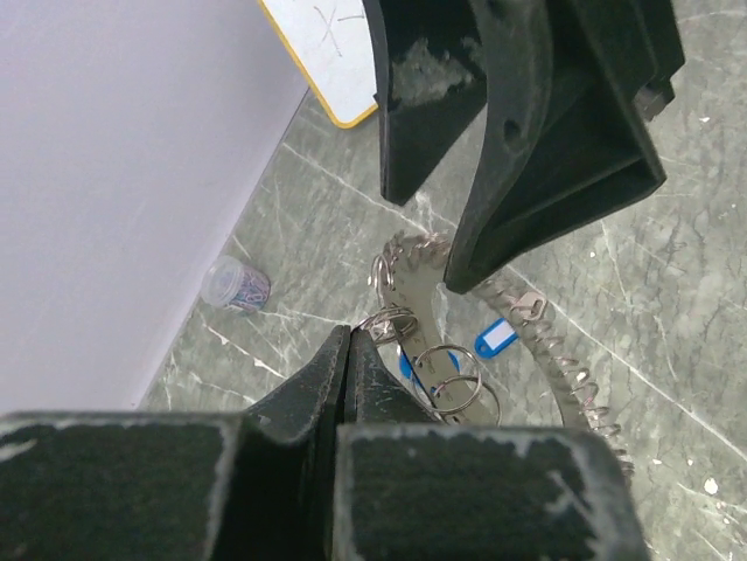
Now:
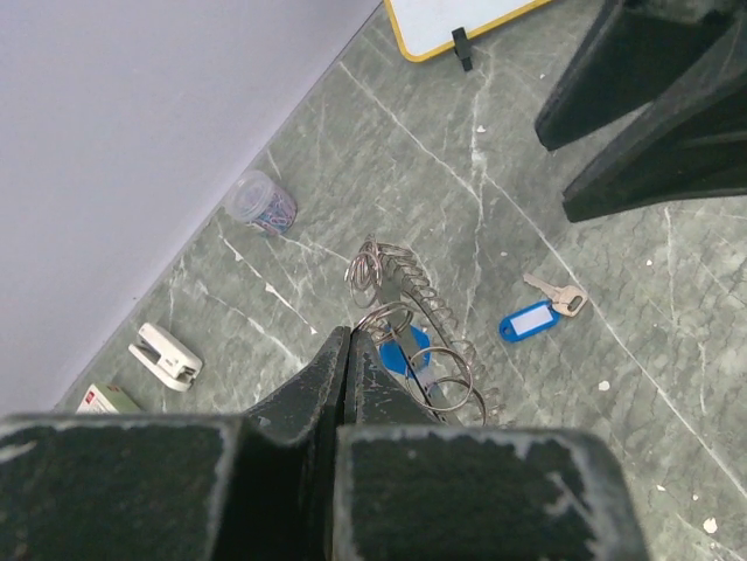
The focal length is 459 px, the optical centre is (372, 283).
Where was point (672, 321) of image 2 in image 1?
[626, 302]
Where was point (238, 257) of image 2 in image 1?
[224, 341]
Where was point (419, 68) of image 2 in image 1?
[354, 132]
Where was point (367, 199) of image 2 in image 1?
[331, 258]
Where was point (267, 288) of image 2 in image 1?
[256, 363]
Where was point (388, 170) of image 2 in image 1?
[344, 228]
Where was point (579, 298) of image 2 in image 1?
[539, 302]
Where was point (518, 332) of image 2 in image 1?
[493, 347]
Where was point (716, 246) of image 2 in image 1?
[645, 225]
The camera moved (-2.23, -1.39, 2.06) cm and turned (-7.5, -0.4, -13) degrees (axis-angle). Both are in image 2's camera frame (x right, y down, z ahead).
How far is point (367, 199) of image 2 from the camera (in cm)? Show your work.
In image 1: (331, 258)
Lens distortion: small
Corrected for the turn = (331, 258) rotated by (7.5, 0.4, 13) degrees = (347, 189)
Parallax in x = 347 - 367 = -20 px
Pixels from centre = 347 - 372 = -25 px
Depth = (focal length × move right - pixels from centre × move ahead) / parallax = (459 × (-2.23) - (-25) × 2.06) / (-20) = (-1023.57 - (-51.5)) / (-20) = -972.07 / (-20) = 48.6 cm
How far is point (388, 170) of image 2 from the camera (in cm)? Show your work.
In image 1: (344, 228)
Lens distortion: small
Corrected for the turn = (344, 228) rotated by (7.5, 0.4, 13) degrees = (367, 162)
Parallax in x = 367 - 388 = -21 px
Pixels from centre = 367 - 372 = -5 px
Depth = (focal length × move right - pixels from centre × move ahead) / parallax = (459 × (-2.23) - (-5) × 2.06) / (-21) = (-1023.57 - (-10.3)) / (-21) = -1013.27 / (-21) = 48.3 cm
